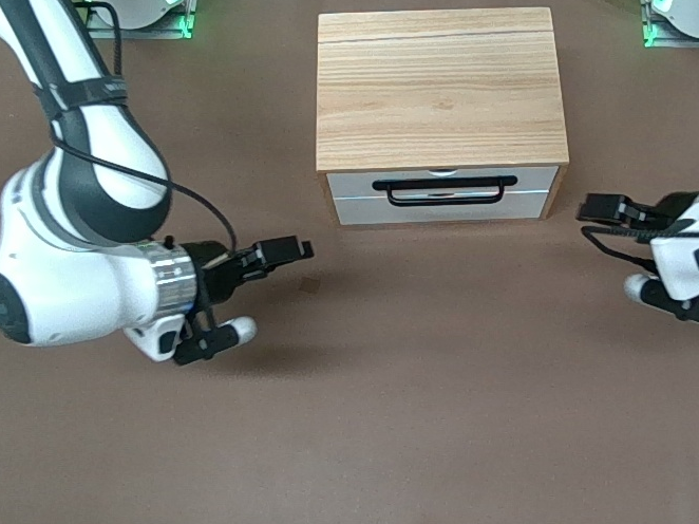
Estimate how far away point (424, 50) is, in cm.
100.1
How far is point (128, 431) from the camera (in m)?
1.04
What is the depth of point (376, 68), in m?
0.99
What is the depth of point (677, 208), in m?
0.68
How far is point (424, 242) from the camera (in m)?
1.14
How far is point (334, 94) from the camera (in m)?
0.98
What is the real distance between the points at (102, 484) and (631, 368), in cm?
81.3
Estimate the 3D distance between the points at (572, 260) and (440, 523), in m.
0.46
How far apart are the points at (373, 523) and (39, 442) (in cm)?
51.4
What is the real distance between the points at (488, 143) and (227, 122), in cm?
51.0
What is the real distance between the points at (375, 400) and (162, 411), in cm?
32.5
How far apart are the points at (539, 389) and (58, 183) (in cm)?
73.2
